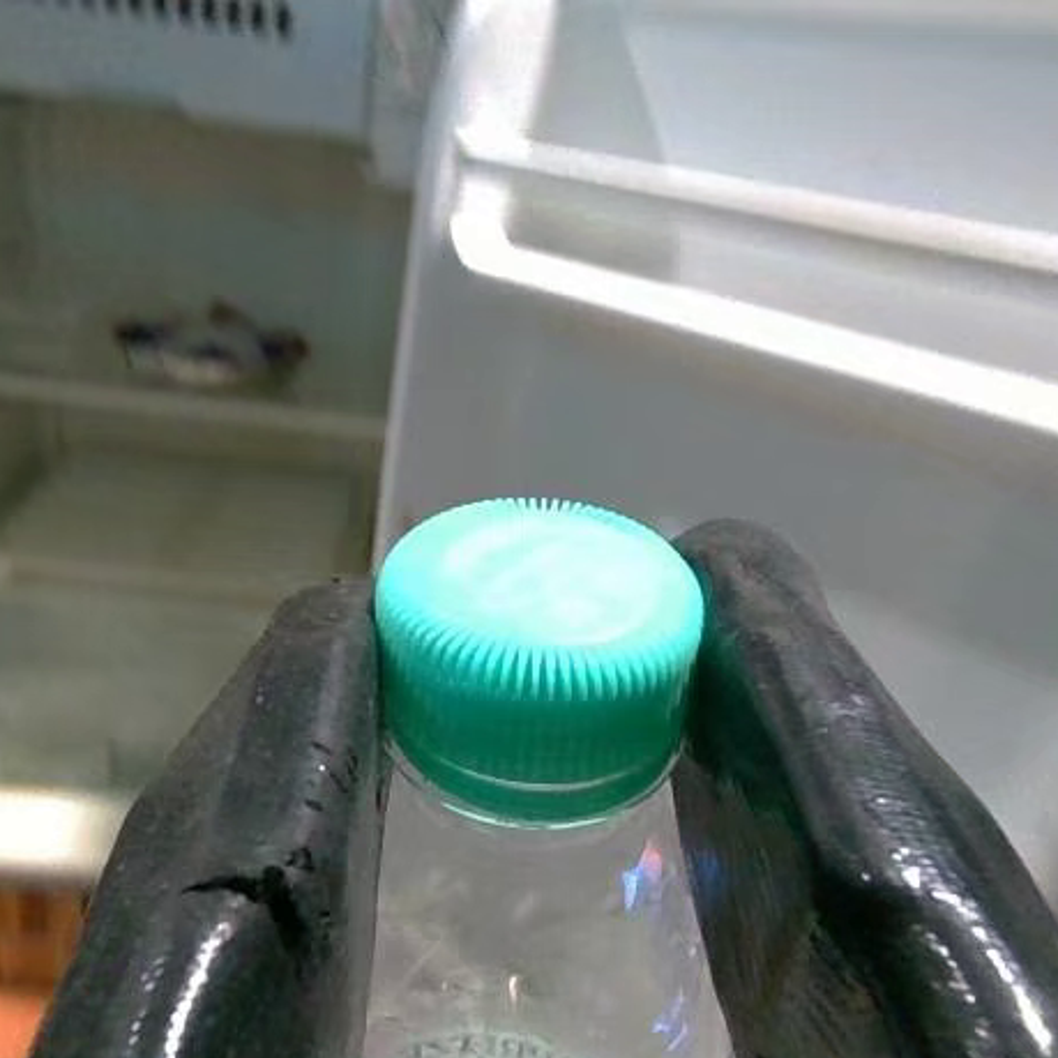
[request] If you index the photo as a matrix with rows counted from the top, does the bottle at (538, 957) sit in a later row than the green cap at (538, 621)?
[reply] Yes.
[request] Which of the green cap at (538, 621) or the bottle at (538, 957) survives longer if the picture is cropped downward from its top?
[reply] The bottle.
